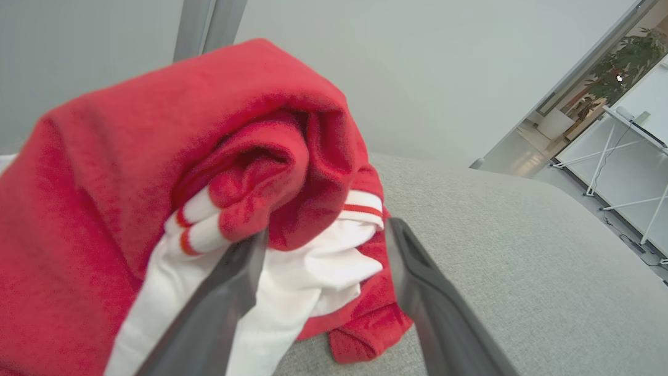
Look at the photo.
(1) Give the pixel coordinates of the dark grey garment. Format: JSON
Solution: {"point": null}
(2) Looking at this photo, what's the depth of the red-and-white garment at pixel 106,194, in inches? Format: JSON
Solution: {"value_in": 3.0}
